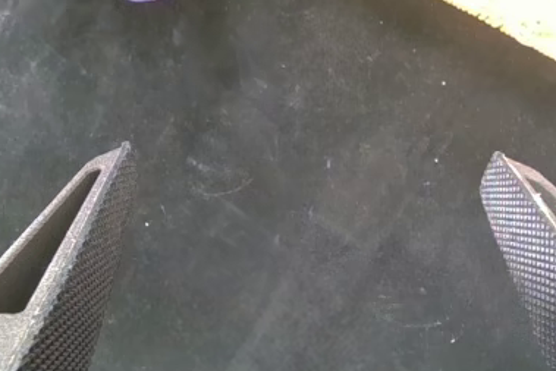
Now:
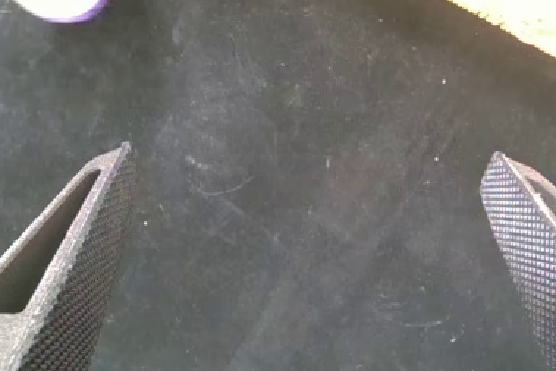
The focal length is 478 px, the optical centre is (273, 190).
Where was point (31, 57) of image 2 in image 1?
[33, 59]
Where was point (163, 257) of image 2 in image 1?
[164, 258]
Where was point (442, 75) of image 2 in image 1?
[442, 77]
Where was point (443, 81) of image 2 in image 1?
[443, 83]
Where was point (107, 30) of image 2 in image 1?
[108, 32]
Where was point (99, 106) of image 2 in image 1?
[100, 107]
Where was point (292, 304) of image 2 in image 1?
[293, 305]
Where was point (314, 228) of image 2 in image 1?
[315, 229]
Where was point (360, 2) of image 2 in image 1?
[360, 4]
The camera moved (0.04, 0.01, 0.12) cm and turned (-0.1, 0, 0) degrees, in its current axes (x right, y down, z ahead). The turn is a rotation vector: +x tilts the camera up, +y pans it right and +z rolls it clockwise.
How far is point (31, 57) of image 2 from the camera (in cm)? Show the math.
In image 1: (33, 59)
Lens distortion: small
Without the rotation = (33, 59) rotated by (0.1, 0, 0) degrees = (33, 58)
Parallax in x = 33 − 31 = 2 px, too small to triangulate
Estimated depth ≈ 29.1 cm
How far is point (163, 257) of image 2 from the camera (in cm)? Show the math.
In image 1: (164, 258)
Lens distortion: small
Without the rotation = (164, 258) rotated by (0.1, 0, 0) degrees = (164, 257)
Parallax in x = 164 − 163 = 1 px, too small to triangulate
Estimated depth ≈ 27.2 cm
